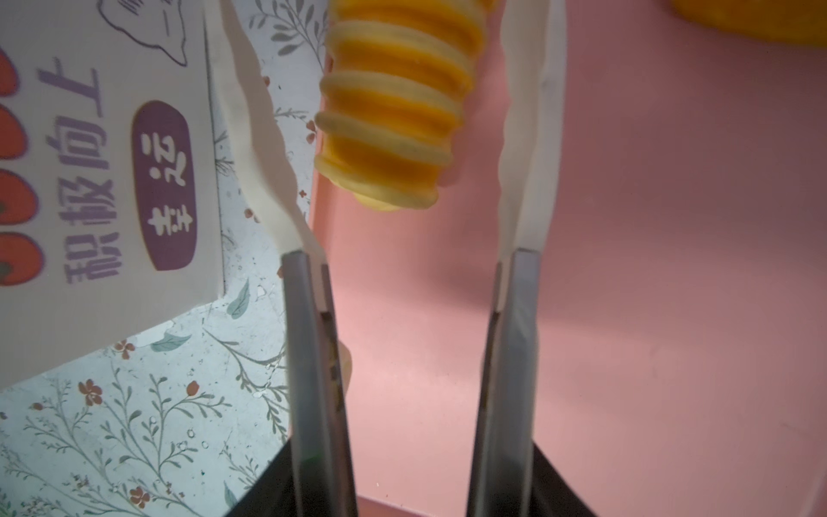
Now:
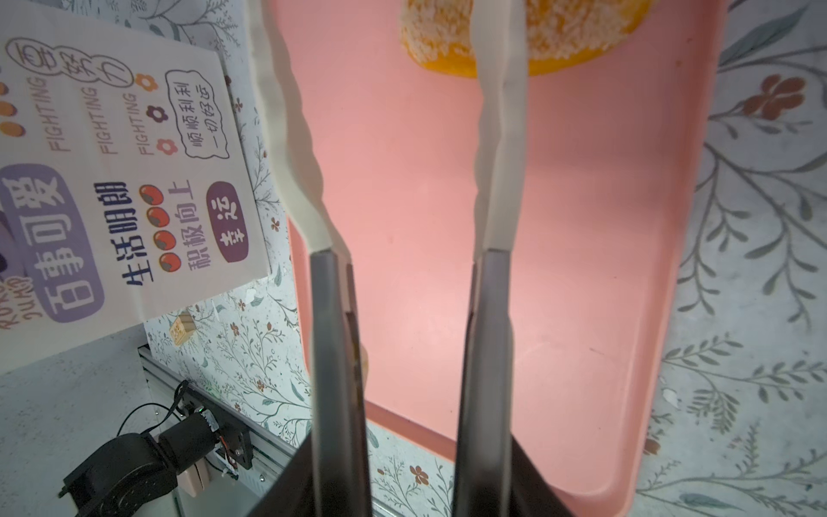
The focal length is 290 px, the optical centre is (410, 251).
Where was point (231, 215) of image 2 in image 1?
[176, 175]
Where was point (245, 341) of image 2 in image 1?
[115, 415]
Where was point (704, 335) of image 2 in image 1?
out of view
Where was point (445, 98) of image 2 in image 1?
[656, 80]
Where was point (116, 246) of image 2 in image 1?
out of view
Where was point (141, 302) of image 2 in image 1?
out of view
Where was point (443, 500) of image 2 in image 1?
out of view
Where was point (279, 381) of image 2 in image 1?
[194, 486]
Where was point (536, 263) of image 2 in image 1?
[737, 317]
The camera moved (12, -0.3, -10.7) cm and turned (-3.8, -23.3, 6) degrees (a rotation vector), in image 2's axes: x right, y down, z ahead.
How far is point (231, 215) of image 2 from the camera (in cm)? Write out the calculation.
Match in image 1: (176, 175)
Lens distortion: small
With the camera's turn undone = (176, 175) rotated by (3.8, 23.3, -6) degrees = (321, 186)
Shift in x = 321 − 231 = 90 px
Pixels from centre = 321 − 410 = -89 px
Depth = (focal length × move right − pixels from centre × move ahead) / shift = (290 × 12 − (-89) × (-10.7)) / 90 = (3480 − 952.3) / 90 = 2527.7 / 90 = 28.1 cm
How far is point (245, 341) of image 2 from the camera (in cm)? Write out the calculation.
Match in image 1: (115, 415)
Lens distortion: small, but non-square pixels can throw off triangulation
Depth ≈ 37.5 cm
